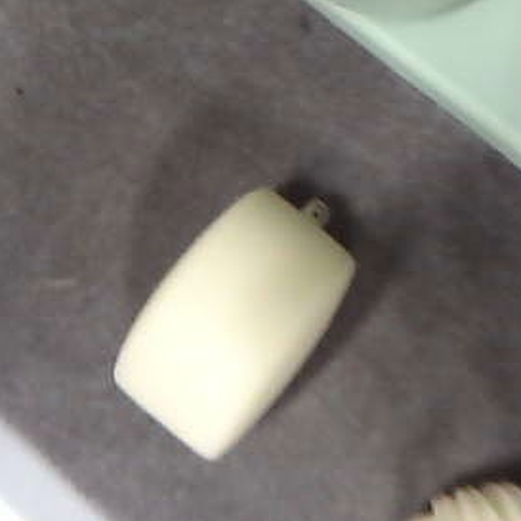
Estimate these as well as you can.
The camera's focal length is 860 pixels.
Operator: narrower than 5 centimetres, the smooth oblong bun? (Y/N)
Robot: Y
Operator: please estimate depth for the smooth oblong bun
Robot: About 19.2 centimetres
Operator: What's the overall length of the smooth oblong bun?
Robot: About 7.1 centimetres
